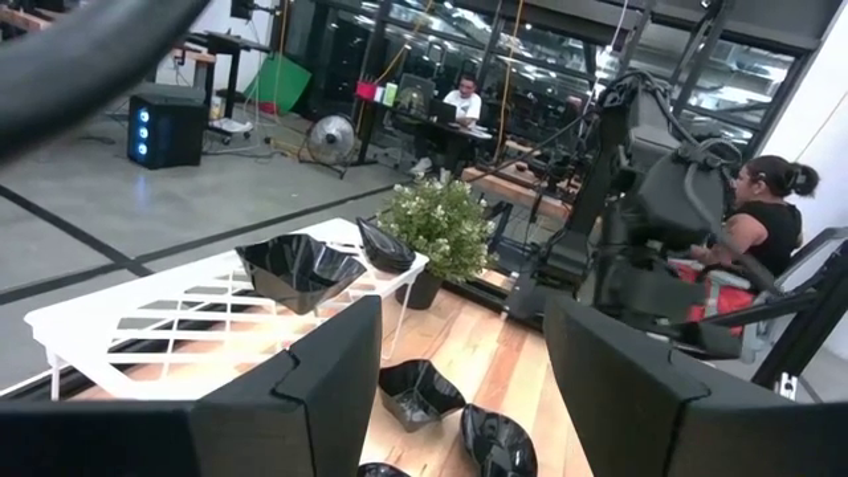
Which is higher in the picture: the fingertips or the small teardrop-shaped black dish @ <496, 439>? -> the fingertips
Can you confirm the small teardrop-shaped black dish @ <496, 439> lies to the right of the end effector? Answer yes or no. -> yes
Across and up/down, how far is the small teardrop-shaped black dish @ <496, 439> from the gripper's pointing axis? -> 6.3 cm to the right, 30.1 cm down
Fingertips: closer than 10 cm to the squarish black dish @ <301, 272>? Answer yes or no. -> no
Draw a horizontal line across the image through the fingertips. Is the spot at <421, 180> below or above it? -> above
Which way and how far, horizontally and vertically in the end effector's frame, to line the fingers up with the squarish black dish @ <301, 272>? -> 12.5 cm to the left, 10.2 cm down
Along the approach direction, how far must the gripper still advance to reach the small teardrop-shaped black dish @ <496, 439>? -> about 26.5 cm
